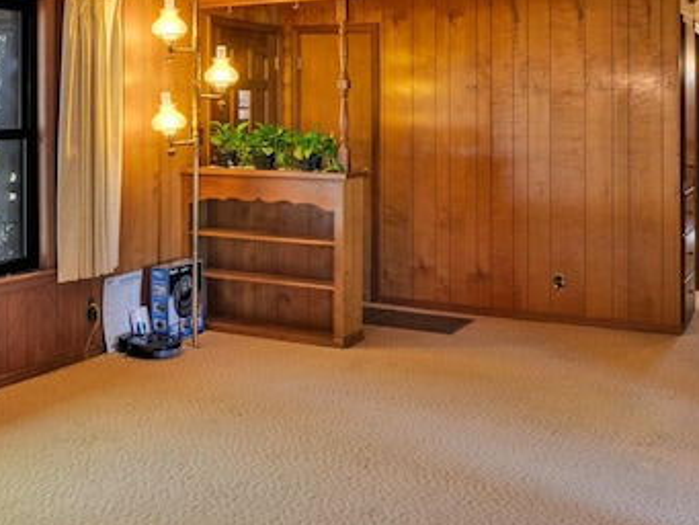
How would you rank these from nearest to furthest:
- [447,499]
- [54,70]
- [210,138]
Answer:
1. [447,499]
2. [54,70]
3. [210,138]

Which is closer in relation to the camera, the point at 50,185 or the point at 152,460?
the point at 152,460

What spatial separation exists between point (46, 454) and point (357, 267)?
2.54m

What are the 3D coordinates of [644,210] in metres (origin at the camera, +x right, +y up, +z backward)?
(1.87, 0.34, -6.33)

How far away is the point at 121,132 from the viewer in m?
5.42

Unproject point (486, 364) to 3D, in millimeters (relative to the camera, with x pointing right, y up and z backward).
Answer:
(762, -566, -5532)

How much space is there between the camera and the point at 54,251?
5.07 meters

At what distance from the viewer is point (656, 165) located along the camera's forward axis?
20.6 ft

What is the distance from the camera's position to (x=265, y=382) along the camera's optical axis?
5.01 m

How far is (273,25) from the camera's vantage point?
7179mm

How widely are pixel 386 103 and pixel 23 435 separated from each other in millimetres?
3913

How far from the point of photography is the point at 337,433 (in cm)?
425

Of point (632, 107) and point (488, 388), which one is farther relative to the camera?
point (632, 107)

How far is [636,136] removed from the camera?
249 inches

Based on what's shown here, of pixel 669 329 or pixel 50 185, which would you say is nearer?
pixel 50 185

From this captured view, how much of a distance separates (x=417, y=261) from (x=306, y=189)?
5.07ft

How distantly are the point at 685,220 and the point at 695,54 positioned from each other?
1425mm

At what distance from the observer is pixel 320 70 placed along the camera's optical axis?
23.8 ft

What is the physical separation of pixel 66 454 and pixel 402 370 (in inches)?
81.6

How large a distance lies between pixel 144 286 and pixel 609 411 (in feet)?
9.09

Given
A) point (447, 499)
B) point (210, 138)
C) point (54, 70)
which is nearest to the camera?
point (447, 499)

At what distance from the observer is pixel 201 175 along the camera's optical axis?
6.03m

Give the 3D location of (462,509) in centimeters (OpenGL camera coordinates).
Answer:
(39, -87, -348)
